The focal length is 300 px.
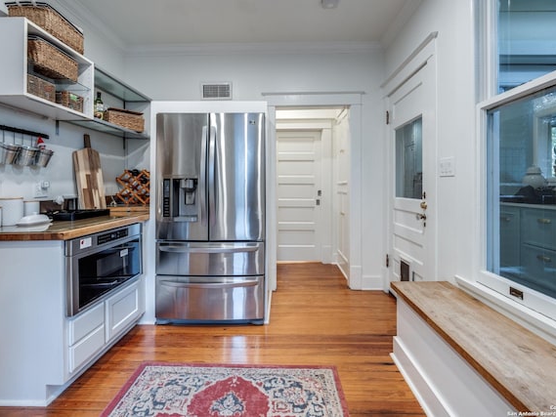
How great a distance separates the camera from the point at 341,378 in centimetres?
180

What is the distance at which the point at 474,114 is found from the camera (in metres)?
1.73

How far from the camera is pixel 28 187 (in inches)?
83.8

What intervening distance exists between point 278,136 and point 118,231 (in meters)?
3.12

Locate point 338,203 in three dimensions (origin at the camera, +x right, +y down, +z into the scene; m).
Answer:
(0.88, -0.07, 4.38)

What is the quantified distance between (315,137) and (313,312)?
2.83 m

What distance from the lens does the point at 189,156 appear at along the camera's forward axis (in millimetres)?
2404

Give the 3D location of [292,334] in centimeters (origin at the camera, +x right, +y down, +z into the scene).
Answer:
(11, 99, 236)

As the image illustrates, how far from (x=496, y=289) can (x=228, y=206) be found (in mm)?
1809

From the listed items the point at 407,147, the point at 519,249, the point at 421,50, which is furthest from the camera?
the point at 407,147

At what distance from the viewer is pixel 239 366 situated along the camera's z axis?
1.92m

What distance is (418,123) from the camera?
8.57ft

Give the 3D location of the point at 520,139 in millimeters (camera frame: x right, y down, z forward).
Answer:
(1187, -340, 1480)

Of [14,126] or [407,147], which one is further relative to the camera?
[407,147]

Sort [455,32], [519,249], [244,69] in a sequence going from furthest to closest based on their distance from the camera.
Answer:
[244,69] → [455,32] → [519,249]

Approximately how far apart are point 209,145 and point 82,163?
1.19 metres

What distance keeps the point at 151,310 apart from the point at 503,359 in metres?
2.39

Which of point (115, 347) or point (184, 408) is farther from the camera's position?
point (115, 347)

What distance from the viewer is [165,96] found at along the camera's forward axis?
343 cm

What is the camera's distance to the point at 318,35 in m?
3.14

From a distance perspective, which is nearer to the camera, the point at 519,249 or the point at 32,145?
the point at 519,249

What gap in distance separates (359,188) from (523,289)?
214 cm

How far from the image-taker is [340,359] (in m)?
2.00
